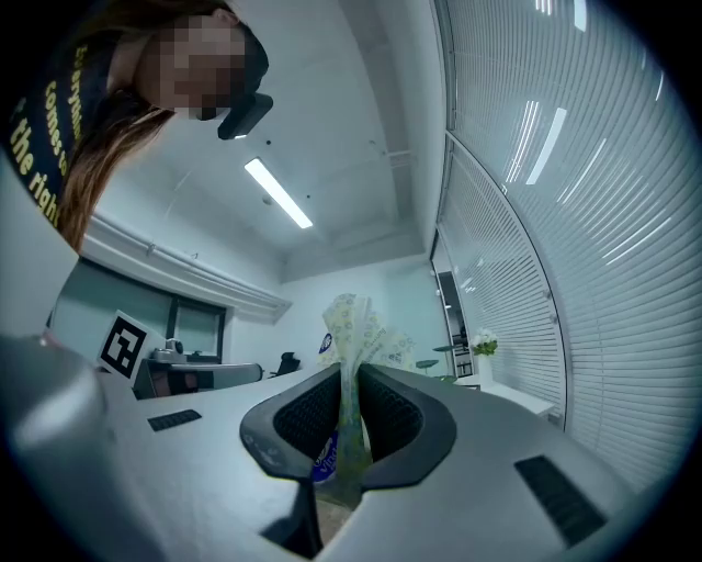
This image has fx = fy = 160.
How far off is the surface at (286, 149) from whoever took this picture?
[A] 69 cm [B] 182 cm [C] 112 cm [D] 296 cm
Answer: [B]
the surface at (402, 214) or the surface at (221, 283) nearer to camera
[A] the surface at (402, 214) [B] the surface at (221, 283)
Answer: [B]
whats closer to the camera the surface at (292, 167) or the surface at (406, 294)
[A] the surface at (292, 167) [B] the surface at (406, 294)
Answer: [A]
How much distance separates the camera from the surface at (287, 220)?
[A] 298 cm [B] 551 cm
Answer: [A]
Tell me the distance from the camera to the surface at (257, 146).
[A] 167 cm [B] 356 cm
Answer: [A]
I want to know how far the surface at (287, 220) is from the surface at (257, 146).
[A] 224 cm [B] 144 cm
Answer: [B]
